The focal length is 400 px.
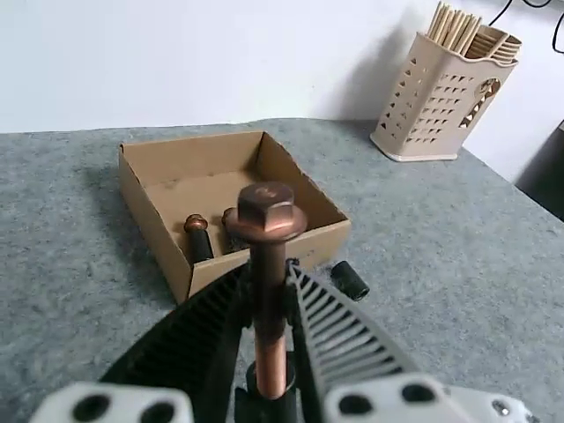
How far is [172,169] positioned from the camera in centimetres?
39.0

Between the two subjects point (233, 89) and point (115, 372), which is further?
point (233, 89)

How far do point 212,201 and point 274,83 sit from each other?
0.202m

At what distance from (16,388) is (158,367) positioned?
0.204 meters

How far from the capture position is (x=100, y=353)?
0.258 m

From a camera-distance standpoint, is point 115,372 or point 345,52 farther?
point 345,52

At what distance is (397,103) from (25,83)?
43.4 cm

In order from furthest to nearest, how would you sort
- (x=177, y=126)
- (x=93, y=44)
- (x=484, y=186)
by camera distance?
(x=484, y=186) → (x=177, y=126) → (x=93, y=44)

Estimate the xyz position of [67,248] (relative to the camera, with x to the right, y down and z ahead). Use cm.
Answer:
(-16.7, 2.9, 31.0)

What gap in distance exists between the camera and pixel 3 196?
33.0 cm

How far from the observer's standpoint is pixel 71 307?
0.276 meters

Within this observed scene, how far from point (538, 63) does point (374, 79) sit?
38.2 cm

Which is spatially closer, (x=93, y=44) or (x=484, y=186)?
(x=93, y=44)

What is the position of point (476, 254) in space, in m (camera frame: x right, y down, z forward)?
(0.217, 0.049, 0.448)

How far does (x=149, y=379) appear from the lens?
0.082 meters

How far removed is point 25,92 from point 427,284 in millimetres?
426

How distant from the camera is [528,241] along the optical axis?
49.7 cm

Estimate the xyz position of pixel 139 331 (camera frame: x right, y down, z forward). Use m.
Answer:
(-0.099, 0.084, 0.276)

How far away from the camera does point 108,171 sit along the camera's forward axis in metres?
0.387

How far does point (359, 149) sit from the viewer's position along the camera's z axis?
0.565 metres

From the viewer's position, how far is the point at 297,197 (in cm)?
40.3

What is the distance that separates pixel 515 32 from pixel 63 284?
73.9 centimetres

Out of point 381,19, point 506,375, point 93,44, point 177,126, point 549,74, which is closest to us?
point 506,375
